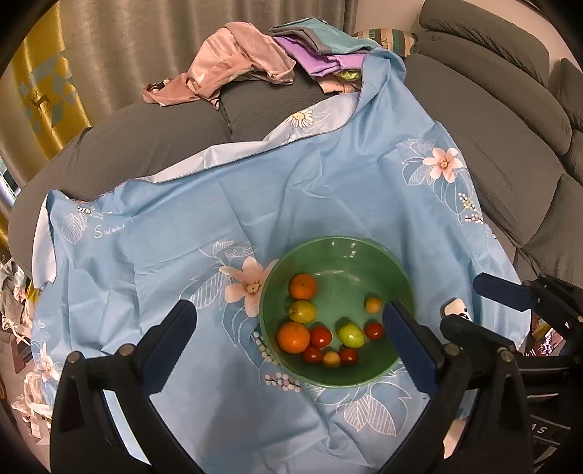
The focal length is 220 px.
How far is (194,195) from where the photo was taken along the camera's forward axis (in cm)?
46.7

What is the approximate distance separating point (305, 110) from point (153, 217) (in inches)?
17.11

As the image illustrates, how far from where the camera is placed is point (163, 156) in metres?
0.421

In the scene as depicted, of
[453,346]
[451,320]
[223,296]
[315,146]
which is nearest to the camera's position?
[453,346]

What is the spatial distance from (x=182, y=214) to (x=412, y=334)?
47.0cm

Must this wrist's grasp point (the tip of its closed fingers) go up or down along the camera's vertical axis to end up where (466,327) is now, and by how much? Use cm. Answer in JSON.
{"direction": "down", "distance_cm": 1.7}

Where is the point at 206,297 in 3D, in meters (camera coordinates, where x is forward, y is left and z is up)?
(0.322, 0.134, -0.092)

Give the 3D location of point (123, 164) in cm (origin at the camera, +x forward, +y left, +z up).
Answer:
(37.2, 37.5, 16.5)

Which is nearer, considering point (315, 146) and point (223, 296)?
point (223, 296)

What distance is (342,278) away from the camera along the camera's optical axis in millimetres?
353

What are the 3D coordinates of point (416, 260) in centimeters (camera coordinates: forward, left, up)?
(37.8, -23.6, -4.1)

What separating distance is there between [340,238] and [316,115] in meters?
0.341

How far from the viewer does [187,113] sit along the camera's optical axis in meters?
0.417

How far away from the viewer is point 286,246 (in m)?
0.380

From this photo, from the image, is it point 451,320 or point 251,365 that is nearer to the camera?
point 451,320

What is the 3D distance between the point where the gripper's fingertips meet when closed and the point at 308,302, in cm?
19.1

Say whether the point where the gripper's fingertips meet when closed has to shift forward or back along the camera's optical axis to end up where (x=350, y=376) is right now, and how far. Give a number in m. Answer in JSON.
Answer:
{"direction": "forward", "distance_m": 0.106}

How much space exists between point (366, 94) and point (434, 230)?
36.3 centimetres

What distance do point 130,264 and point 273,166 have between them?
0.385m

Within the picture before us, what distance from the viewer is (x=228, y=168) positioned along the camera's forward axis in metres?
0.508

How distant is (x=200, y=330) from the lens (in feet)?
1.019

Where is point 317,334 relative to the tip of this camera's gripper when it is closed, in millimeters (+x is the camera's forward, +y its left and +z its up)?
(159, -35, -99)

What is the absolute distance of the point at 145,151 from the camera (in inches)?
15.53

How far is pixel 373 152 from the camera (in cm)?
55.2

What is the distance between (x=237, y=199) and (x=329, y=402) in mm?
405

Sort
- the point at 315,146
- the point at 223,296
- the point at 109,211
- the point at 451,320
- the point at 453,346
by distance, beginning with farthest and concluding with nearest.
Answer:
1. the point at 315,146
2. the point at 109,211
3. the point at 223,296
4. the point at 451,320
5. the point at 453,346

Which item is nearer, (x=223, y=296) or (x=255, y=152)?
(x=223, y=296)
